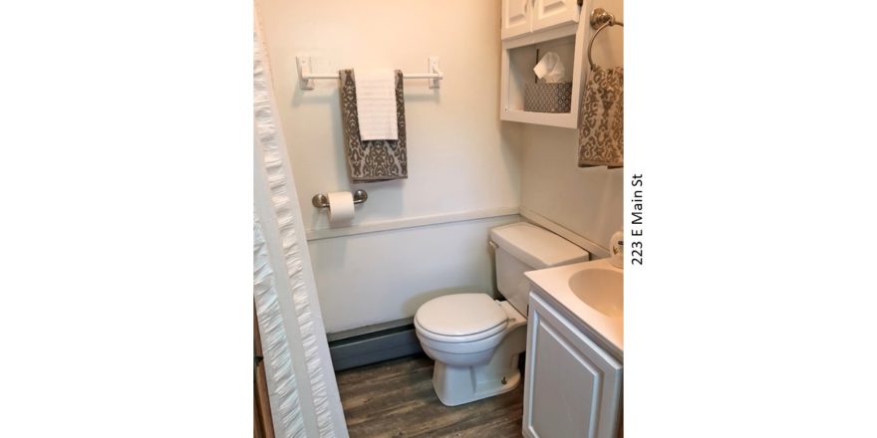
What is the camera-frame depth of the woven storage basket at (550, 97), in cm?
163.3
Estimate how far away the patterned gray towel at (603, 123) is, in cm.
131.3
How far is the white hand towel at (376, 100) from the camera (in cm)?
181.1
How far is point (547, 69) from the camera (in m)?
1.643
